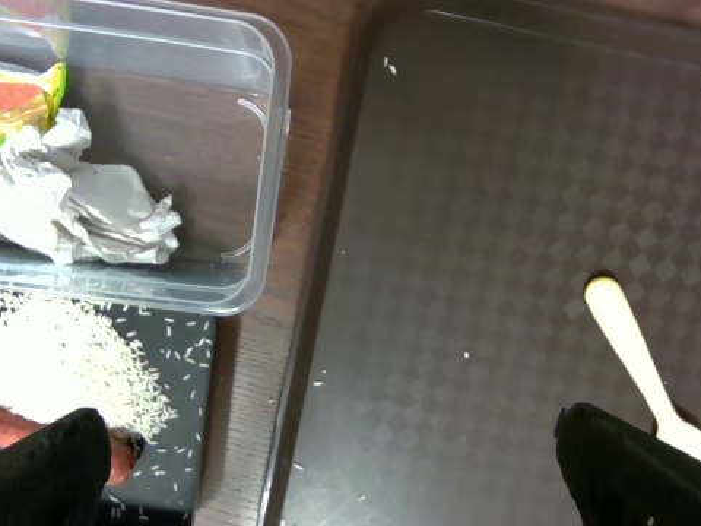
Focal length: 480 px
the spoon at [606, 300] lateral offset from jaws: 18 centimetres right
the spoon at [606, 300] offset from the jaw tips along pointing direction: 20 centimetres
